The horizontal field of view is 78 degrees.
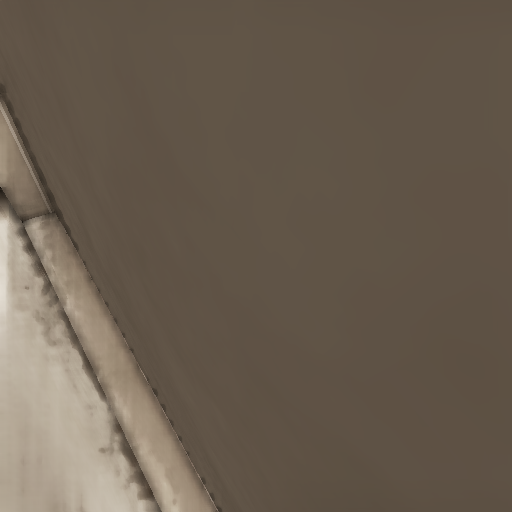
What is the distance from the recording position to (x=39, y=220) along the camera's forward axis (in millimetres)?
1696

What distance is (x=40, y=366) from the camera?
47.4 cm

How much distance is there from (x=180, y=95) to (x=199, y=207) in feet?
0.18

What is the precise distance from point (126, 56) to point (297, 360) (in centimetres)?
17.8

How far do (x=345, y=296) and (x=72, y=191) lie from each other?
0.67 meters

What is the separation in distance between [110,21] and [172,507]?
4.803 ft

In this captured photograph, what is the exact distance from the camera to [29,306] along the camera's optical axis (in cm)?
63.6

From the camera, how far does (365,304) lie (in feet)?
0.33

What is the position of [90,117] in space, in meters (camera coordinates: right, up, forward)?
(-0.144, 0.121, 0.275)

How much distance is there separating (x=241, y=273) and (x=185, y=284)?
105 millimetres

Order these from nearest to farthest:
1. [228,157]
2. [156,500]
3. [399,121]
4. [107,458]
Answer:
1. [399,121]
2. [228,157]
3. [107,458]
4. [156,500]

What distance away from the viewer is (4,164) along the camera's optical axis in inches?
55.17

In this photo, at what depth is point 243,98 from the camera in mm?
105

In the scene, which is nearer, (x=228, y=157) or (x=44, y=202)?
(x=228, y=157)

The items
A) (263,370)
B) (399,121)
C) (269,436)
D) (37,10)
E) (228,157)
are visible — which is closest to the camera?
(399,121)

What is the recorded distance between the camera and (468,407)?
0.08 metres

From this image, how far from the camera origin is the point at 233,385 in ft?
0.86

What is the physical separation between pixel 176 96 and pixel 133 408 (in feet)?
4.73

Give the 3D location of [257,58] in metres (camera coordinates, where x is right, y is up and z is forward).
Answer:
(0.000, 0.058, 0.093)

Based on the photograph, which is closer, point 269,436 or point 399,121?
point 399,121

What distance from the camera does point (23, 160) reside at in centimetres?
143.8

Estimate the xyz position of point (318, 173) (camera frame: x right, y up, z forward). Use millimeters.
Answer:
(18, 24, 92)

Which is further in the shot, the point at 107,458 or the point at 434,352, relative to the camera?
the point at 107,458
